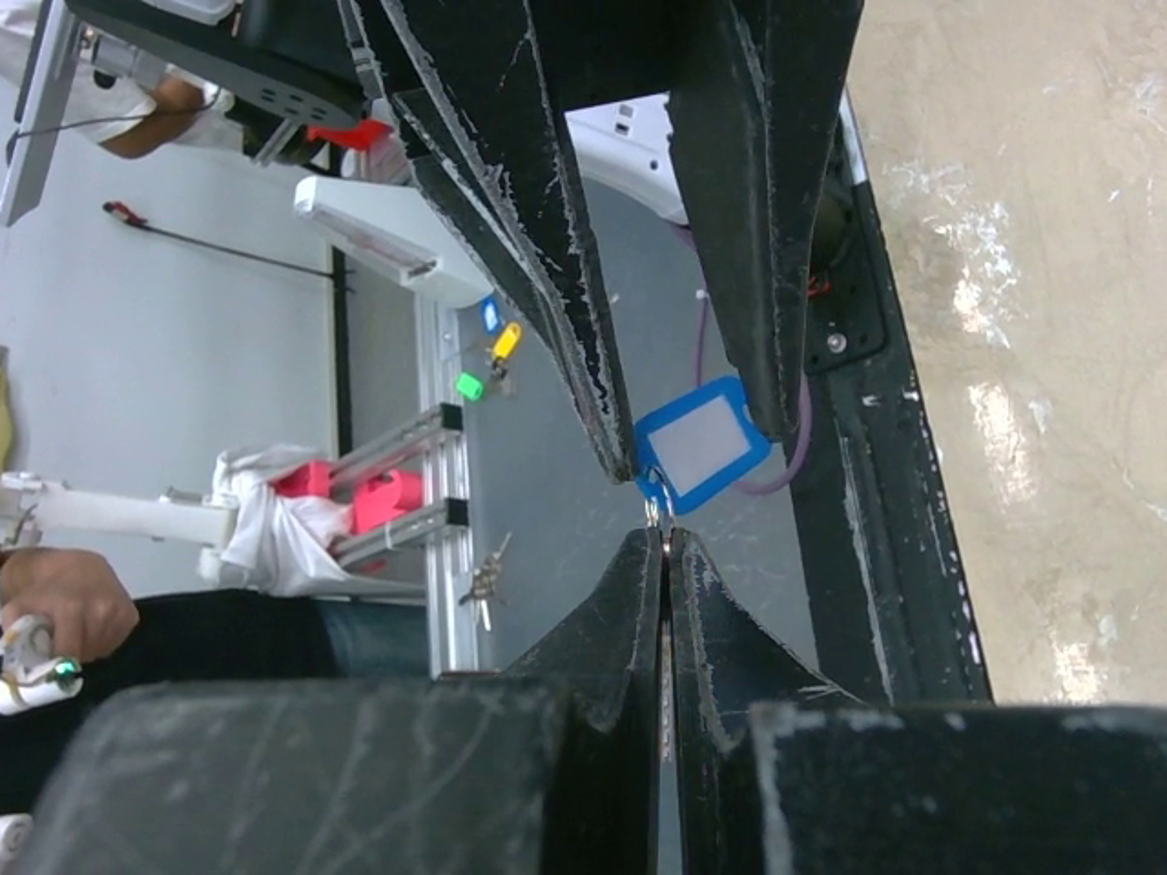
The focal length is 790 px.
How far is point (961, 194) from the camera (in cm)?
53.6
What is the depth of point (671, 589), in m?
0.114
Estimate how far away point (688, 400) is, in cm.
17.0
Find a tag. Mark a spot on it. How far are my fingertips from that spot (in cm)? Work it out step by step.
Where the fingertips would meet: pixel (664, 589), depth ≈ 14.8 cm
Tag: pixel (706, 445), depth ≈ 16.9 cm
Forward = object depth − fingertip depth = 16.9 − 14.8 = 2.1 cm
Right of the fingertips ≈ 0.9 cm
Down from the fingertips ≈ -2.7 cm
Total distance = √(forward² + right² + down²) = √(2.1² + 0.9² + (-2.7)²) = 3.5 cm
